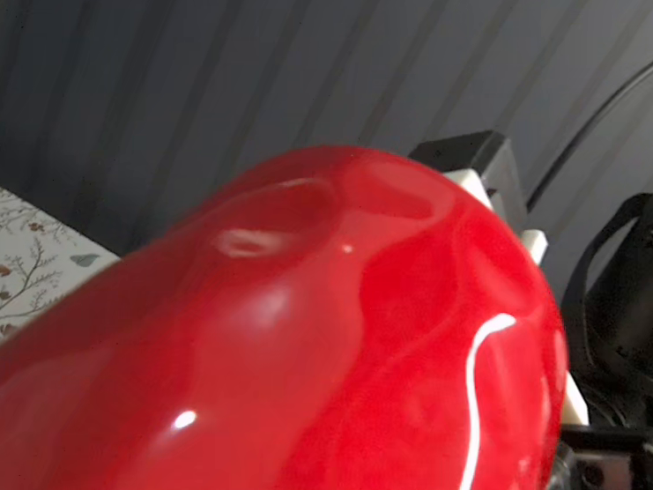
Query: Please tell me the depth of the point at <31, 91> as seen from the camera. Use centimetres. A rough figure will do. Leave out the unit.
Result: 72
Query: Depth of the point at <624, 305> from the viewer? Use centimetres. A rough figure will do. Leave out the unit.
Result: 19
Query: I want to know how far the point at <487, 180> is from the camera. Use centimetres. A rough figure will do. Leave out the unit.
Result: 14
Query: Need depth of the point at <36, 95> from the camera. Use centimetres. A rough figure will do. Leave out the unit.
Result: 72
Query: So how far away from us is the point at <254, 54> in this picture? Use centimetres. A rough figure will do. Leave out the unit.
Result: 64
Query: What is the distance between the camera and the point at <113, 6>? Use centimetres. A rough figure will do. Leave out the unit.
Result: 67
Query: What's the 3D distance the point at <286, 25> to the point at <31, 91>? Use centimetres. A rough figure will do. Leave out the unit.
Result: 28
